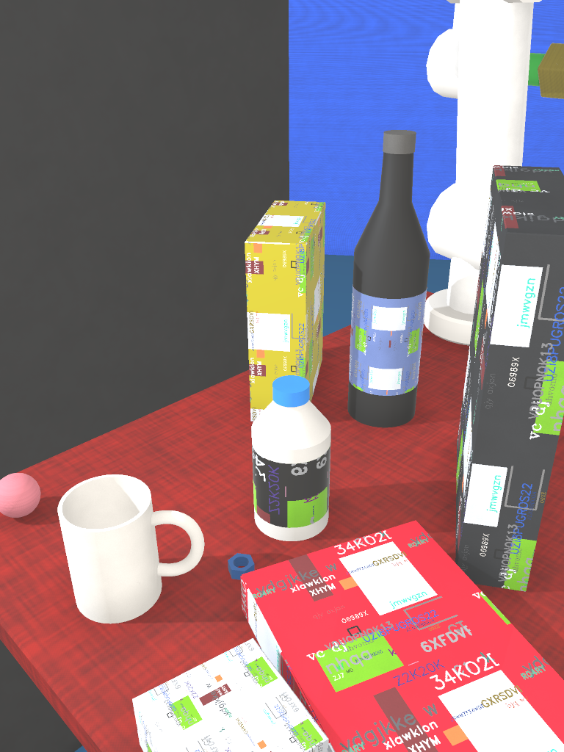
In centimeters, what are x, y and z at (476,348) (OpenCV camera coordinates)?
(16.2, -2.3, 58.0)

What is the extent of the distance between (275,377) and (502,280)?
342mm

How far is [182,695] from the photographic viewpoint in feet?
1.36

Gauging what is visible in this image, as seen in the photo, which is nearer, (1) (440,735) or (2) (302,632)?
(1) (440,735)

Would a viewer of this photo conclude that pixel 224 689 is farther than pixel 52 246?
No

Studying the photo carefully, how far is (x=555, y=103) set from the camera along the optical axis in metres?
3.52

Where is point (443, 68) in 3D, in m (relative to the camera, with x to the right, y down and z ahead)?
(0.258, -0.491, 1.112)

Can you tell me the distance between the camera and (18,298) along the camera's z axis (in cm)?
97.5

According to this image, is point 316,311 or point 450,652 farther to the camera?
point 316,311

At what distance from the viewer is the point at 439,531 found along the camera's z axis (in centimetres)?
60.8

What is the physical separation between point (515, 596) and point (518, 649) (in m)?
0.09

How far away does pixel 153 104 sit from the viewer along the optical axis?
3.352ft

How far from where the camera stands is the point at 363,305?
70.3cm

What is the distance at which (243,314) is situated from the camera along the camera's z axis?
1.30 m

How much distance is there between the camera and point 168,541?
599mm

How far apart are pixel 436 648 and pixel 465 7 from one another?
2.227ft

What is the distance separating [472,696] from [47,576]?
13.31 inches
